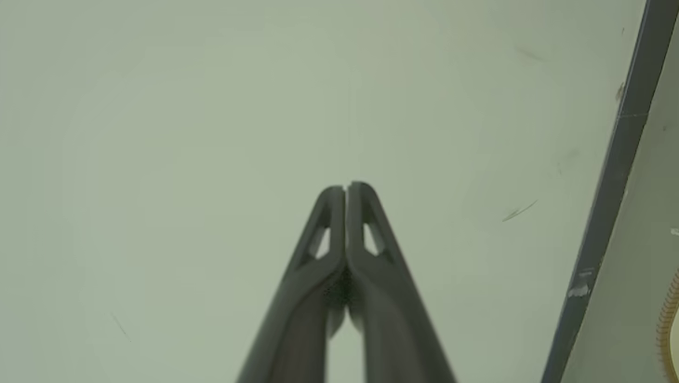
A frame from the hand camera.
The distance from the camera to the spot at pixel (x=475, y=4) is 52.6 centimeters.
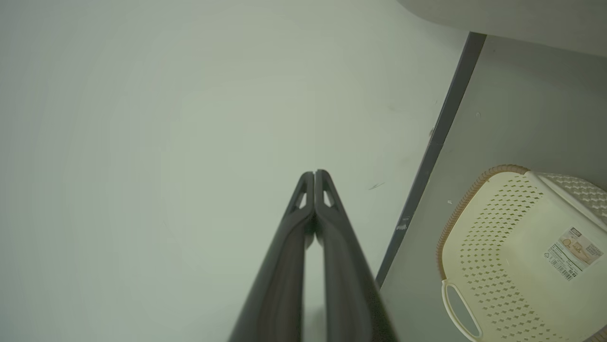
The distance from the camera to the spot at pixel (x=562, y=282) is 36.4 centimeters.
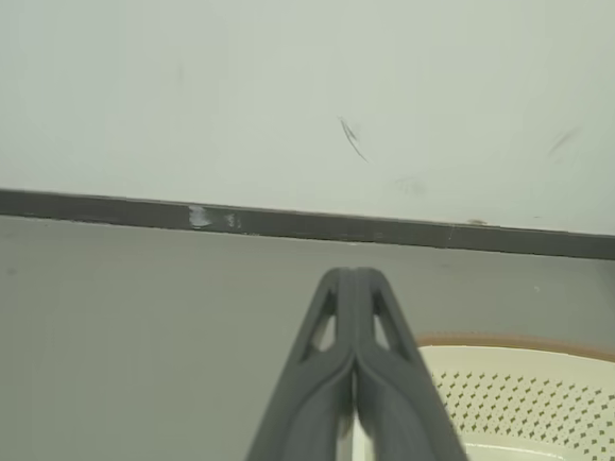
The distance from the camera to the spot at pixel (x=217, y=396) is 57.7 centimeters.
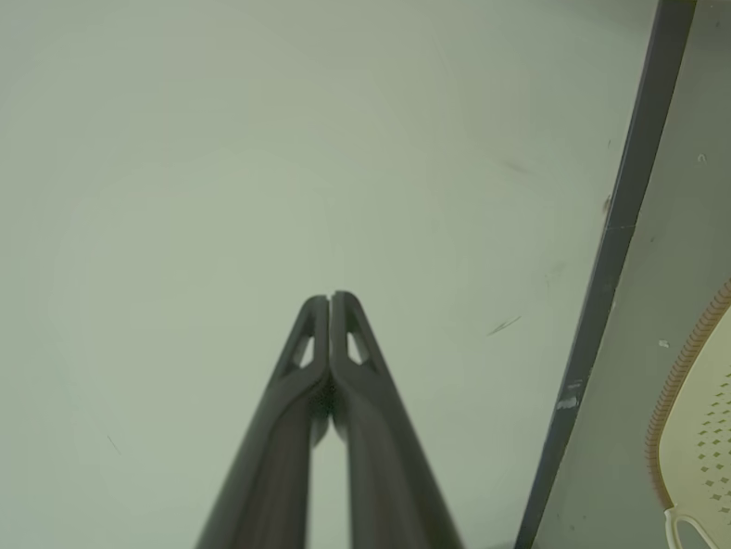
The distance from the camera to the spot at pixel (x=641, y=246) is 64.9 centimeters.
